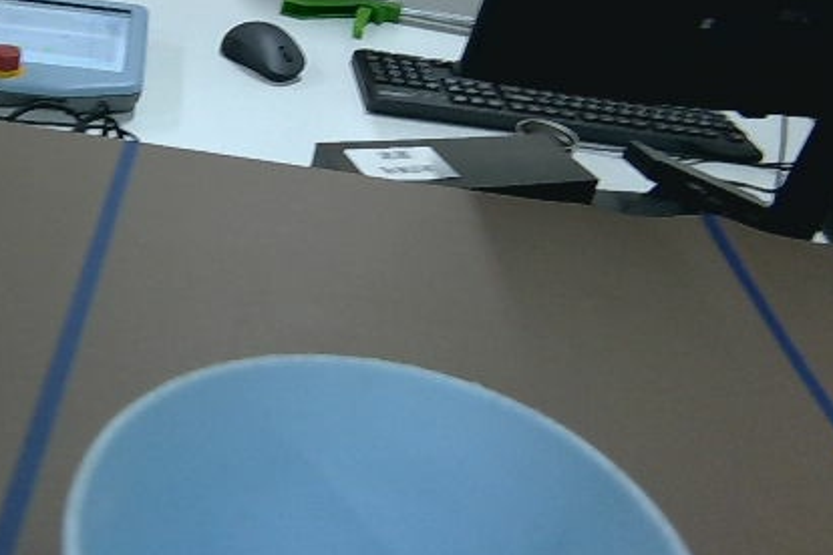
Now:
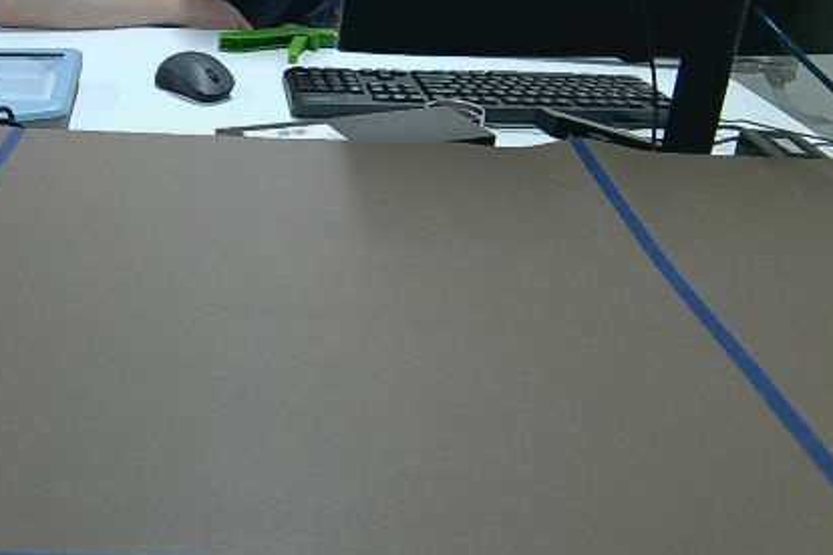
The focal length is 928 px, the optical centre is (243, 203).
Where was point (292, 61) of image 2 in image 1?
[358, 36]
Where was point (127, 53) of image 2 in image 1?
[189, 10]
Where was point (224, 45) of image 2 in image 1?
[287, 8]
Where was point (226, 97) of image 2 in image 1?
[296, 78]
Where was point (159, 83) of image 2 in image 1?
[226, 52]
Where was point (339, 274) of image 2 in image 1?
[503, 383]
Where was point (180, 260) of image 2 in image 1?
[336, 349]
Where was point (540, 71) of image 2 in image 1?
hidden
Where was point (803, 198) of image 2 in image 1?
out of view
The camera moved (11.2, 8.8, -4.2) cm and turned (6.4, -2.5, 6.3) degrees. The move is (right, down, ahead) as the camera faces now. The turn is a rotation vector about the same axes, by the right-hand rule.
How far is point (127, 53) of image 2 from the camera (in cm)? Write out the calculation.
In image 1: (189, 10)
Lens distortion: small
Without the rotation = (189, 10) rotated by (-6.4, 2.5, -6.3) degrees = (215, 121)
Disparity in x = 215 - 127 = 88 px
Pixels from centre = 215 - 243 = -28 px
Depth = (focal length * move right - pixels from centre * move ahead) / disparity = (928 * 11.2 - (-28) * (-4.2)) / 88 = (10393.6 - 117.6) / 88 = 10276 / 88 = 116.8 cm
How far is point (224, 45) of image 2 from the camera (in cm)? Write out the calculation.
In image 1: (287, 8)
Lens distortion: small
Without the rotation = (287, 8) rotated by (-6.4, 2.5, -6.3) degrees = (311, 108)
Disparity in x = 311 - 224 = 87 px
Pixels from centre = 311 - 243 = 68 px
Depth = (focal length * move right - pixels from centre * move ahead) / disparity = (928 * 11.2 - 68 * (-4.2)) / 87 = (10393.6 - (-285.6)) / 87 = 10679.2 / 87 = 122.7 cm
